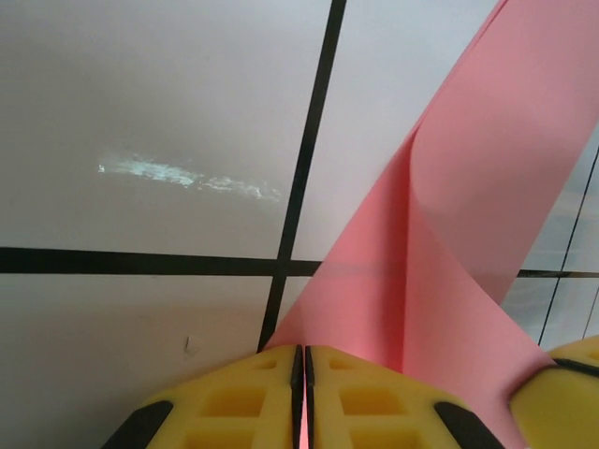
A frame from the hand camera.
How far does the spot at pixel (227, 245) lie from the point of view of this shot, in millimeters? 75 mm
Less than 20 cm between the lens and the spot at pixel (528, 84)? yes
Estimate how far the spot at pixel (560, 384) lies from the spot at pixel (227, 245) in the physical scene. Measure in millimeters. 76 mm
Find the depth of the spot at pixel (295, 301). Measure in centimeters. 9 cm
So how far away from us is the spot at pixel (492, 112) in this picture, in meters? 0.13 m
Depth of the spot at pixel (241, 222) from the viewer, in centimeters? 8 cm
